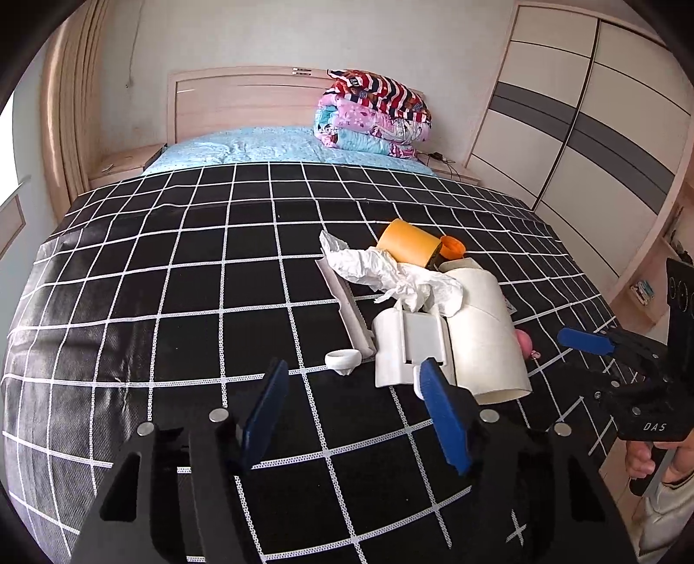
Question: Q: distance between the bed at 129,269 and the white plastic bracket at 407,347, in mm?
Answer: Just about 232 millimeters.

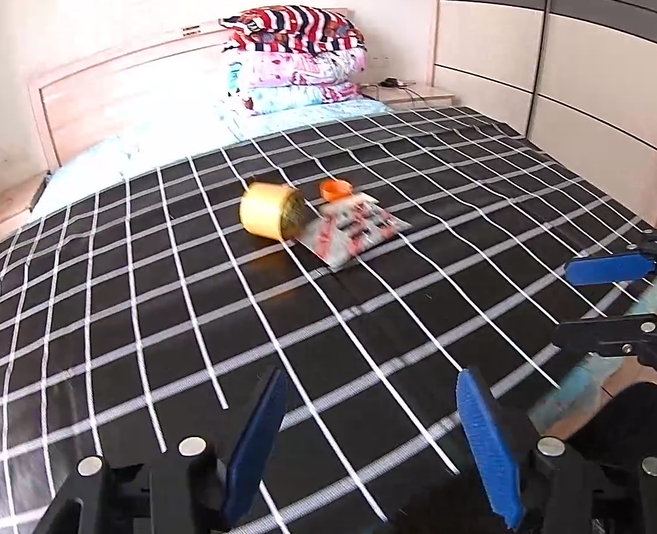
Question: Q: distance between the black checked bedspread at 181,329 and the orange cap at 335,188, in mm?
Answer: Just about 218 millimeters.

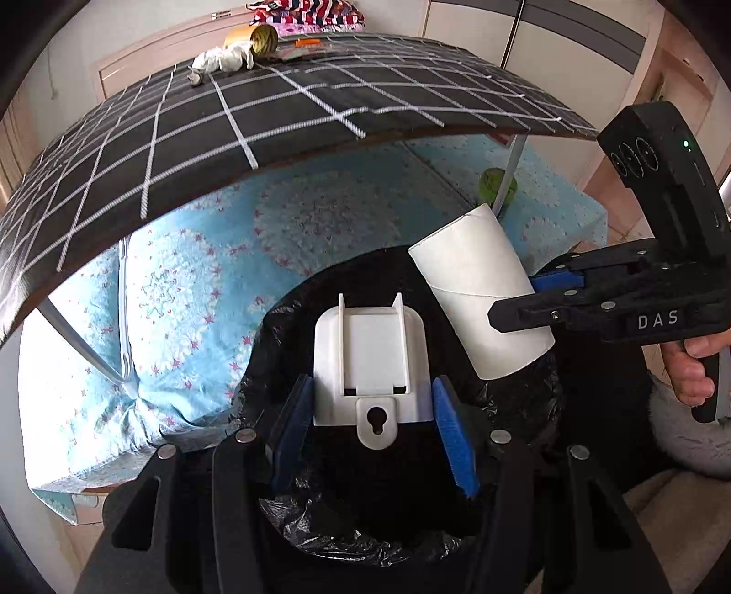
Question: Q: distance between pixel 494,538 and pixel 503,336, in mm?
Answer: Just about 123 millimeters.

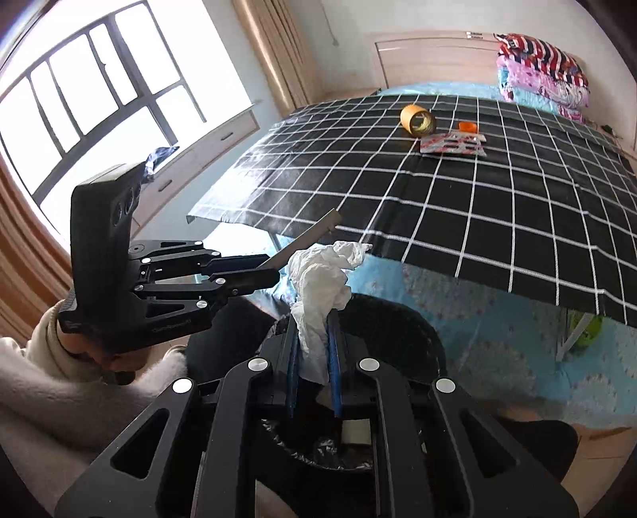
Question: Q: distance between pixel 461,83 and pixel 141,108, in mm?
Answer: Just about 2585 millimeters.

